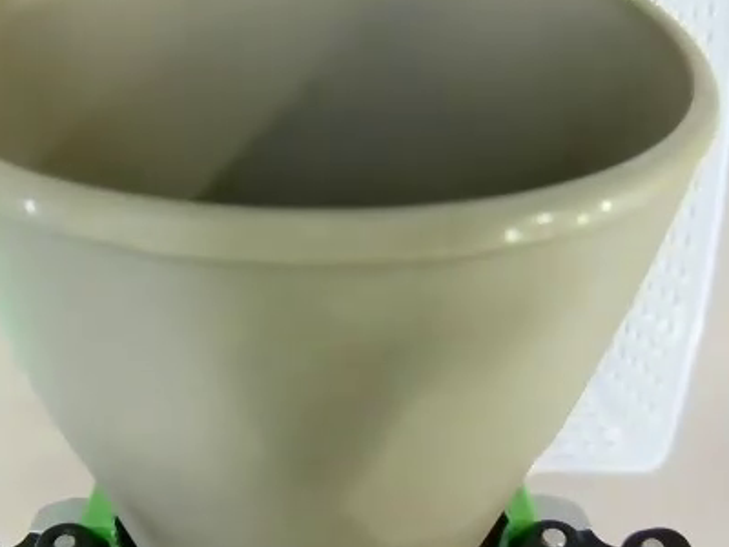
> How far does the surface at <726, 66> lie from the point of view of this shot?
11.5in.
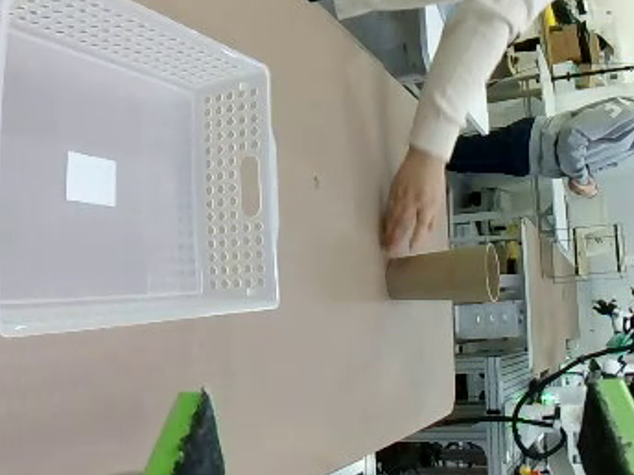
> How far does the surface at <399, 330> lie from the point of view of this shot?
40.3in.
